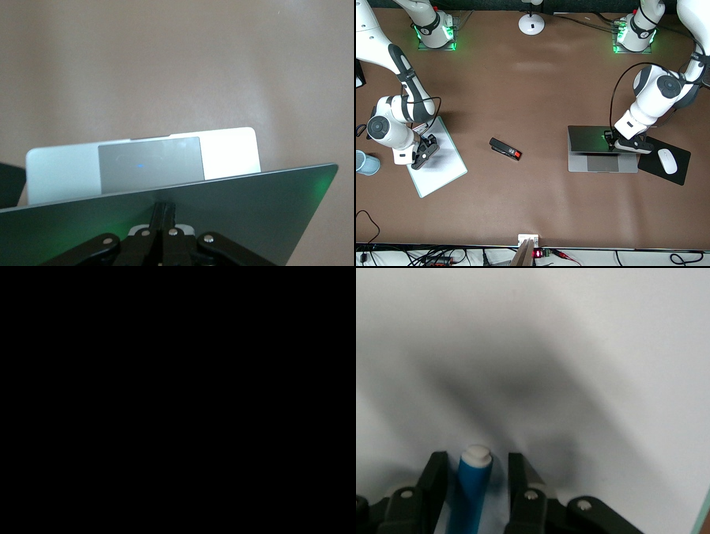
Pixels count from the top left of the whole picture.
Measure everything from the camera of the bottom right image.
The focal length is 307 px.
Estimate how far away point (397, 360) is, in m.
0.154
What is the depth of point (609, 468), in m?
0.156
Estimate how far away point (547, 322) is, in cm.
14.8
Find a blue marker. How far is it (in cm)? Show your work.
Location: (470, 502)
Endpoints: (454, 495), (483, 502)
Span in pixels = √((483 − 454)² + (502 − 495)²) = 30 px
True span ≈ 1.5 cm
Depth = focal length × true span / span in pixels = 307 × 1.5 / 30 = 15.3 cm
